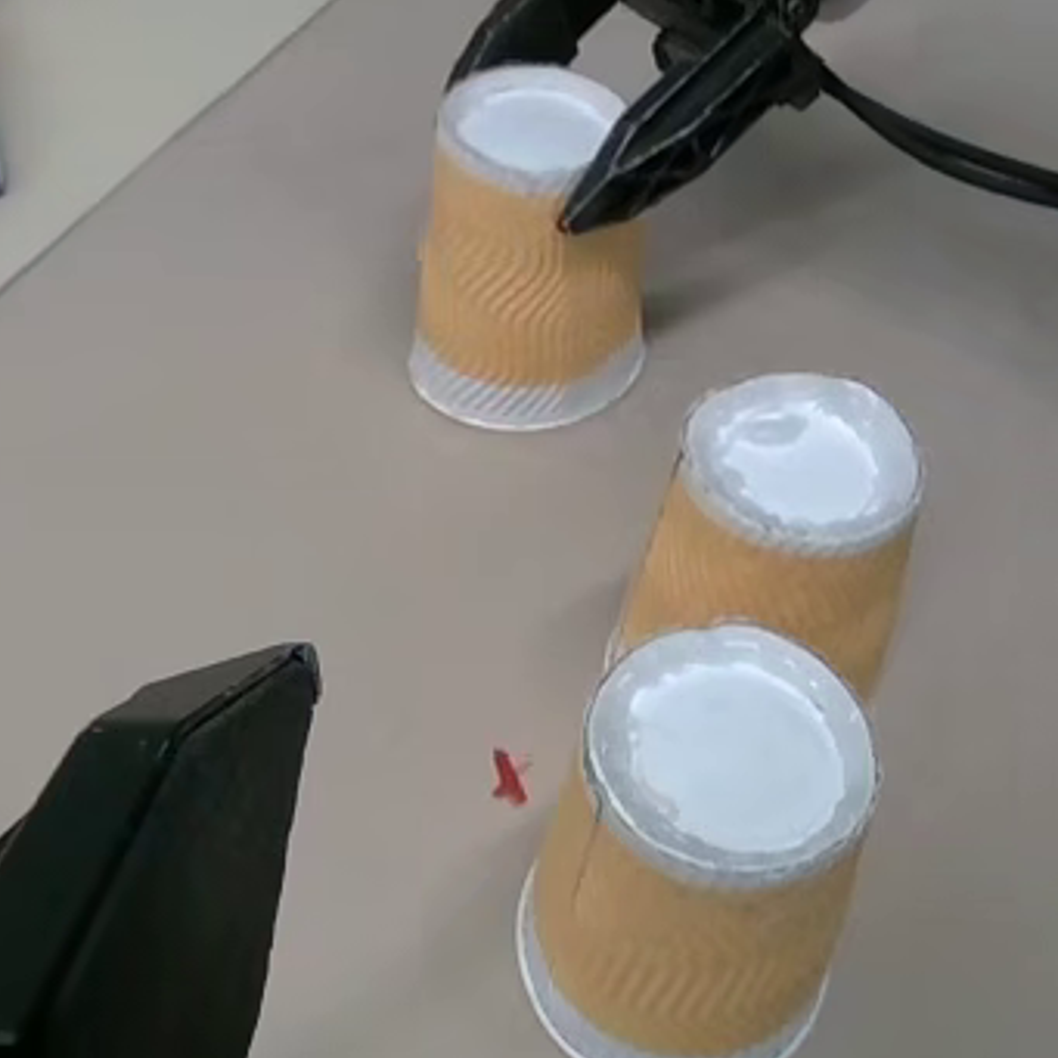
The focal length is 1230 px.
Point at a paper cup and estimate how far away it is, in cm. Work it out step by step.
Pixel: (529, 336)
Endpoints: (519, 428), (559, 70)
Apparent span = sqrt((559 - 519)^2 + (428 - 70)^2) = 360 px
Real span ≈ 9.9 cm
Depth = focal length * real span / apparent span = 1230 * 9.9 / 360 = 33.8 cm
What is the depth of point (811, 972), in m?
0.235
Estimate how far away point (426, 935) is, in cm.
26.7
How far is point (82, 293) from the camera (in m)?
0.385
